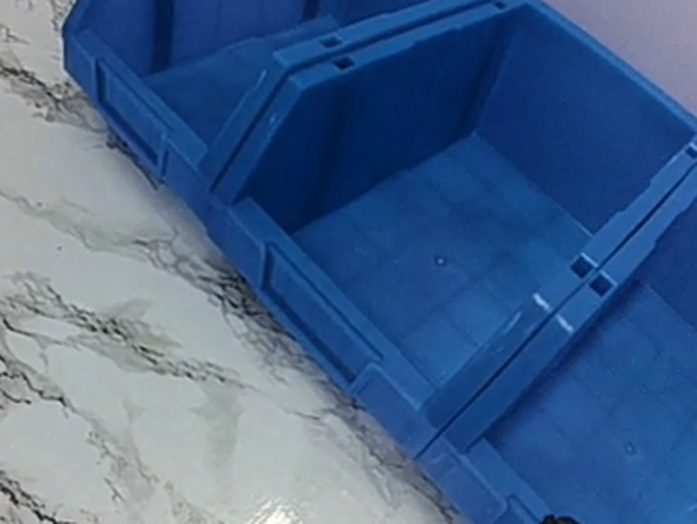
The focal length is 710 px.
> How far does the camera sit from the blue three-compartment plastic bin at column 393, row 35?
The camera is 34.5 centimetres from the blue three-compartment plastic bin at column 393, row 35.
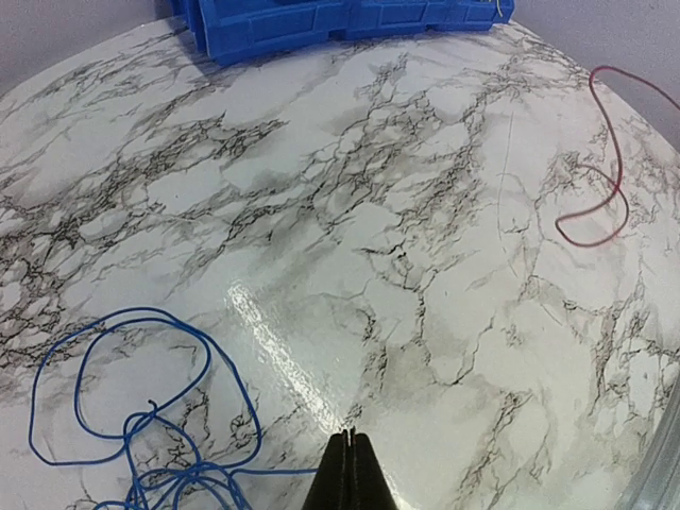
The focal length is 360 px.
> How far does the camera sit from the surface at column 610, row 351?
The camera is 21.1 centimetres from the surface at column 610, row 351.
